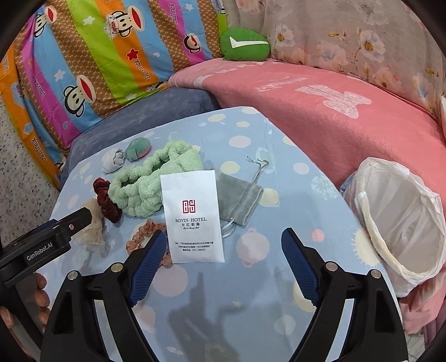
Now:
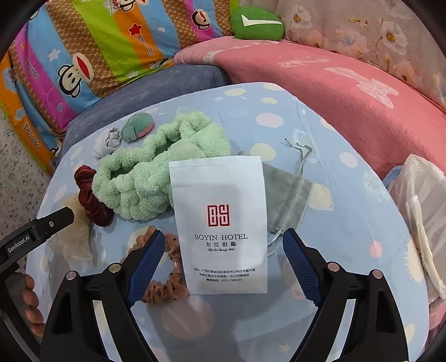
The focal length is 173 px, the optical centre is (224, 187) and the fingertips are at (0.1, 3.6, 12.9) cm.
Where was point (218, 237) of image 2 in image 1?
[188, 220]
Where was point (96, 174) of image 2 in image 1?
[111, 183]
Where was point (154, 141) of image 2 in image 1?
[151, 161]
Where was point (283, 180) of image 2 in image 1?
[240, 186]
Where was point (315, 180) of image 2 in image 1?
[266, 185]
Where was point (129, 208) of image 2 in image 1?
[134, 207]
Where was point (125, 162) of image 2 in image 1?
[132, 176]
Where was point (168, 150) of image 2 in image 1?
[160, 168]
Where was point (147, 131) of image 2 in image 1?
[146, 152]
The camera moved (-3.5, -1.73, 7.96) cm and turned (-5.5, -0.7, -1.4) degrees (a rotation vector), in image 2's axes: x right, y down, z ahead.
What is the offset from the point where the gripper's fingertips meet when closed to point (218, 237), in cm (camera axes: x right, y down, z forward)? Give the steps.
Match in image 1: (188, 220)
Lens distortion: small
With the camera's turn undone = (188, 220) rotated by (5.5, 0.7, 1.4) degrees = (190, 202)
Disparity in y = 202 − 237 = -35 px
Pixels from centre = 202 − 187 = 15 px
Depth = (focal length × move down − pixels from centre × move ahead) ÷ disparity = (173 × (-1.73) − 15 × 7.96) ÷ (-35) = (-299.29 − 119.4) ÷ (-35) = -418.69 ÷ (-35) = 12.0 cm
Right of the camera ≈ -0.4 cm
Down from the camera ≈ 3.6 cm
From the fingertips = (right, down, depth) − fingertips = (-0.4, 3.6, 12.0) − (0.1, 3.6, 12.9) = (-0.5, 0.0, -0.9) cm
If I closed now, would that point be between the fingertips? yes
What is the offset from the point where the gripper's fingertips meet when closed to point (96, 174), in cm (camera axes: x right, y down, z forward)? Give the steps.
Match in image 1: (111, 183)
Lens distortion: too large to triangulate
Depth by eye ≈ 14.7 cm
Right of the camera ≈ -13.6 cm
Down from the camera ≈ -1.4 cm
From the fingertips = (right, down, depth) − fingertips = (-13.6, -1.4, 14.7) − (0.1, 3.6, 12.9) = (-13.7, -5.0, 1.8) cm
If I closed now, would that point be between the fingertips? no
